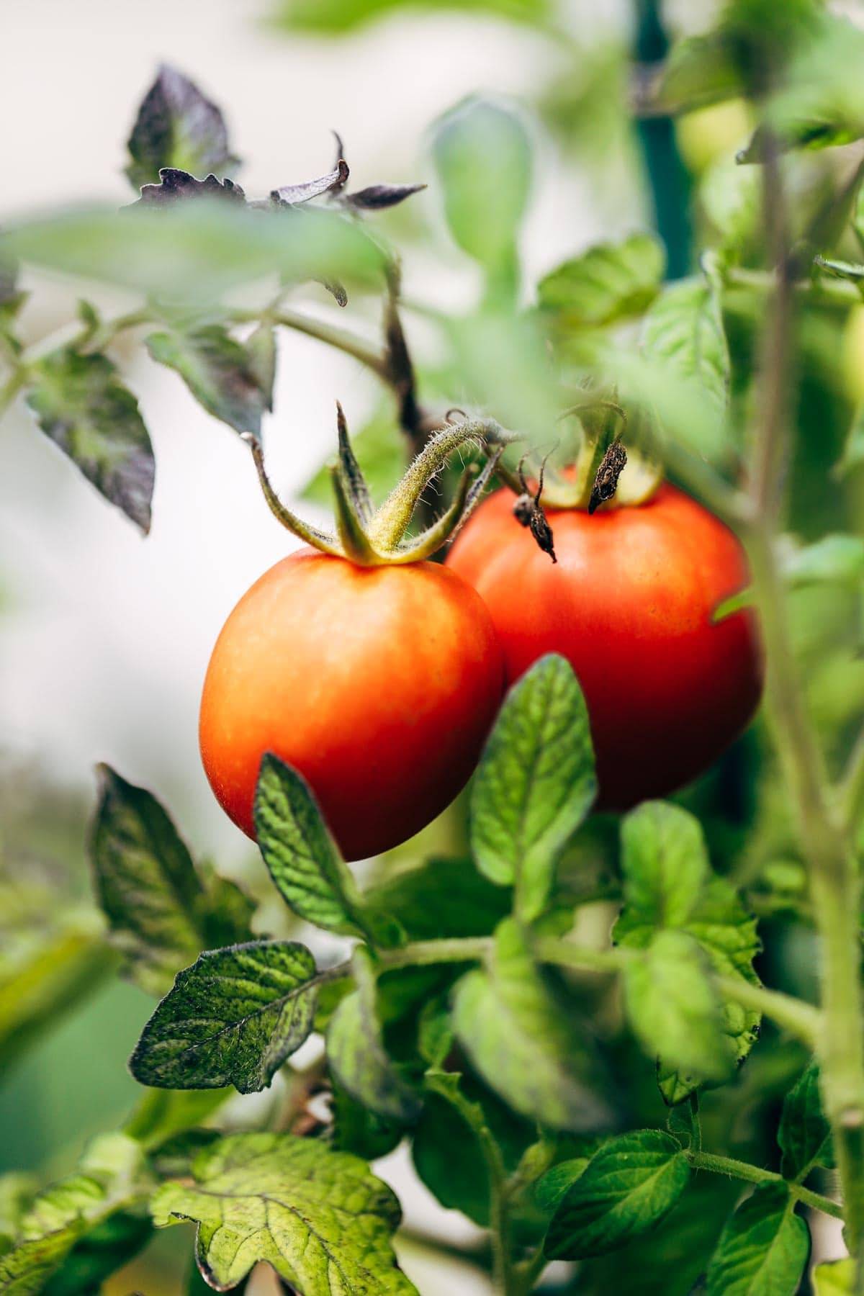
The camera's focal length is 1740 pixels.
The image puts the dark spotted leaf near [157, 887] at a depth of 37 cm.
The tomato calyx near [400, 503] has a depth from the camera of 33 cm.
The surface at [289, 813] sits 29 cm from the camera.
